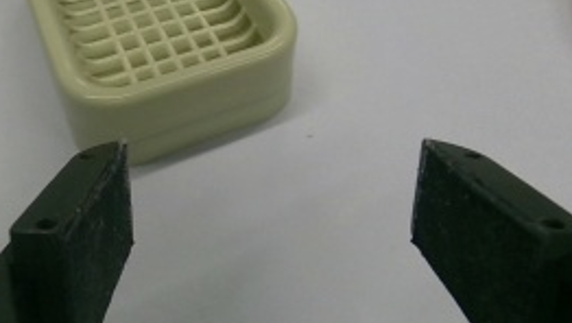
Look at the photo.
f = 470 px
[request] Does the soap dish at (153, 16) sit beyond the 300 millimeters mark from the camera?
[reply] no
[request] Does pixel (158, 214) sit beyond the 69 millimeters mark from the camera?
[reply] yes
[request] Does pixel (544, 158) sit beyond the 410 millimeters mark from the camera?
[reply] no
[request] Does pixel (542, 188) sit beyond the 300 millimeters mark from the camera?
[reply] no
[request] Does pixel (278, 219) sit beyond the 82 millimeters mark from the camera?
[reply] yes
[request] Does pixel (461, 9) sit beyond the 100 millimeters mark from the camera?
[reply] yes
